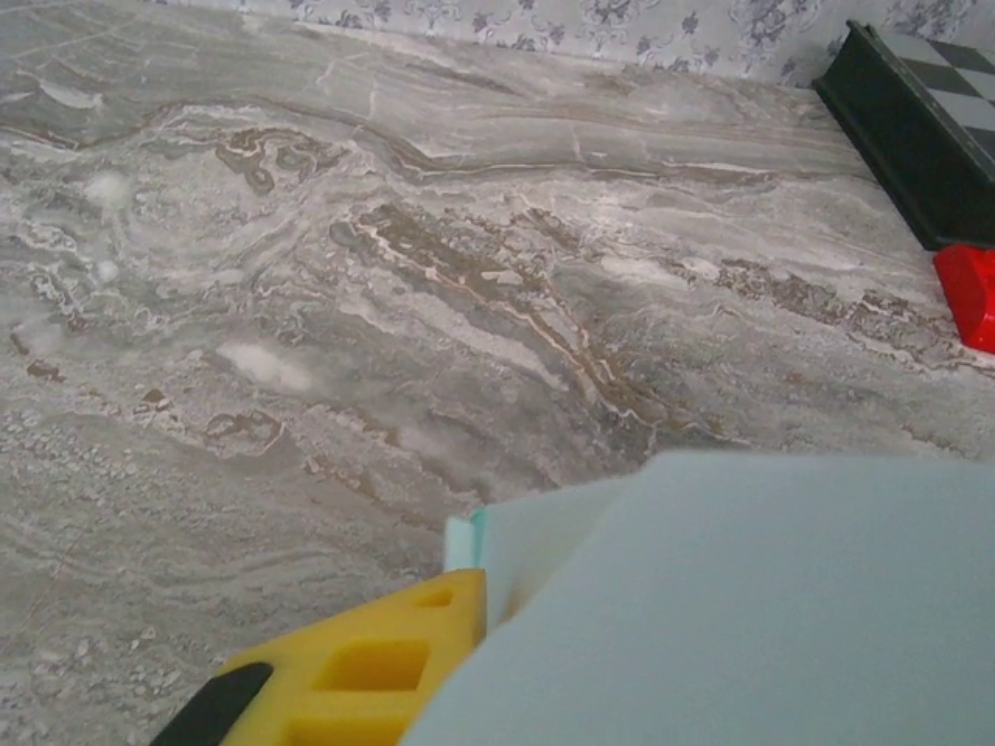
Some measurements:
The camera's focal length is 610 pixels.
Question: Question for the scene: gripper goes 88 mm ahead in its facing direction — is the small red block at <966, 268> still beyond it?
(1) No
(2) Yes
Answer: (2)

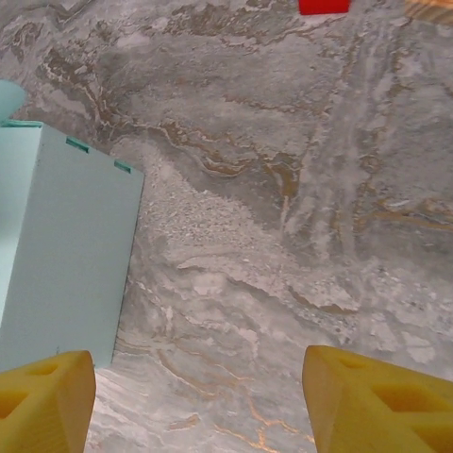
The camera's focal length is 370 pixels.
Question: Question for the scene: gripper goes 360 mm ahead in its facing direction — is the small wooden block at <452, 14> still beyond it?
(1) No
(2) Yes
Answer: (1)

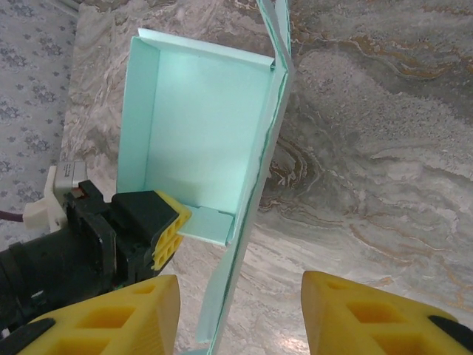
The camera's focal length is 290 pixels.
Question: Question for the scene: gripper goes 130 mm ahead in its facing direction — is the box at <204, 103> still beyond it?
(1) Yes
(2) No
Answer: (1)

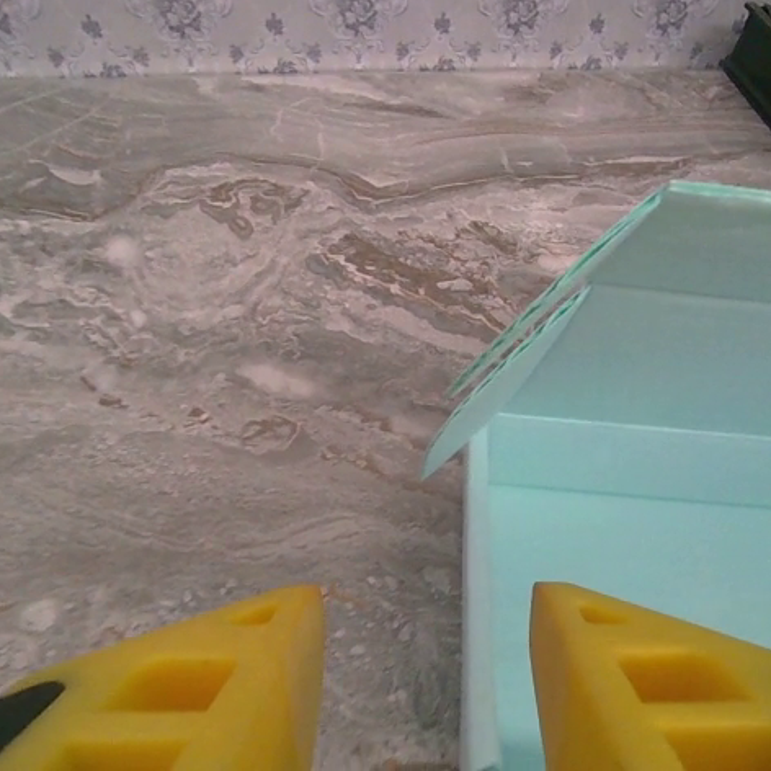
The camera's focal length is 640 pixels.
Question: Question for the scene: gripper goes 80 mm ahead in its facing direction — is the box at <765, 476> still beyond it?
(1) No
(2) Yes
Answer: (2)

